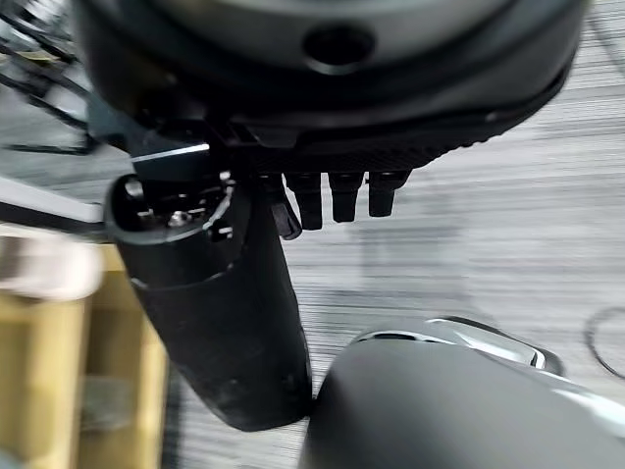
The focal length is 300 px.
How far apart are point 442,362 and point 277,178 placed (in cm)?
7.6

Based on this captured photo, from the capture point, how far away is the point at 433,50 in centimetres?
4.8

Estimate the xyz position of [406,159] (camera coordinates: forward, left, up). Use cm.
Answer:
(7.7, -2.4, 1.9)

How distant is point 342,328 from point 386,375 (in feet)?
1.844

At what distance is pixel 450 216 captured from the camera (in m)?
0.618

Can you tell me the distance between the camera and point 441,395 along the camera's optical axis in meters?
0.080

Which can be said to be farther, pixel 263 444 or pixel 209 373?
pixel 263 444

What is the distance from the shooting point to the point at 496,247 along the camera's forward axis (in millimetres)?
585

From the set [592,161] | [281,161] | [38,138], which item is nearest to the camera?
[281,161]

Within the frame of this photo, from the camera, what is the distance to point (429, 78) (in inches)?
2.03

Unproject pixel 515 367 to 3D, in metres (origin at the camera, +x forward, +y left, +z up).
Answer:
(0.092, -0.064, -0.042)

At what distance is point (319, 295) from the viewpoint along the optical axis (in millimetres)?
649

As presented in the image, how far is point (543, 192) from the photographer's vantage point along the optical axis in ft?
1.919

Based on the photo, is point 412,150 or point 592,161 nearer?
point 412,150

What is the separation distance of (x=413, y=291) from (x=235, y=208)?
0.600 m

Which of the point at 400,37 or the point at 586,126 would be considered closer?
the point at 400,37

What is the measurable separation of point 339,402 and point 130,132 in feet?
0.277

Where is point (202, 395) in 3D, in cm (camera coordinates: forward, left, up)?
(8.6, 3.2, -4.7)

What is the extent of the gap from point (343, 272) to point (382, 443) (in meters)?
0.581

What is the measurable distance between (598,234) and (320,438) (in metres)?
0.705

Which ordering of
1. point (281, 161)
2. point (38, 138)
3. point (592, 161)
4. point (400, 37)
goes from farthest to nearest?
point (38, 138) → point (592, 161) → point (281, 161) → point (400, 37)

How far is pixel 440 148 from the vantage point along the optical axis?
0.071 metres

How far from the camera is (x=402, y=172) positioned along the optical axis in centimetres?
10.0
